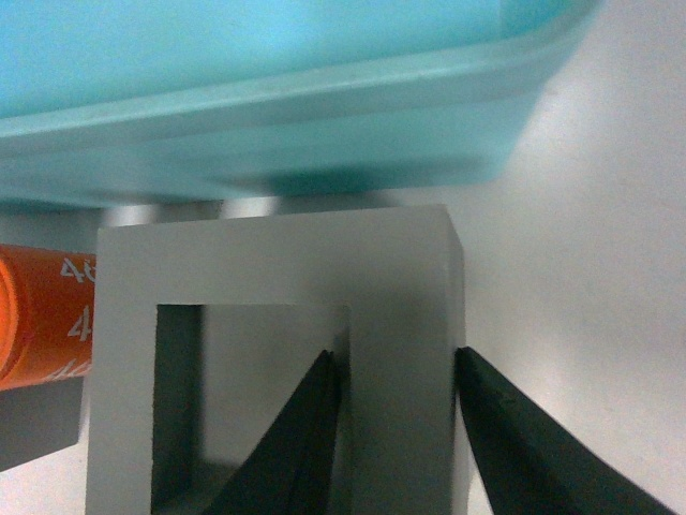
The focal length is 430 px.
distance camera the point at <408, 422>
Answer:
Approximately 8.3cm
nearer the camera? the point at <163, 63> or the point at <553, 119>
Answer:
The point at <553, 119>
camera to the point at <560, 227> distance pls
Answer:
Approximately 15.2cm
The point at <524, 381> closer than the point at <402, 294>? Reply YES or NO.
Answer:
NO
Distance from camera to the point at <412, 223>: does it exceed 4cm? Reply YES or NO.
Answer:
YES
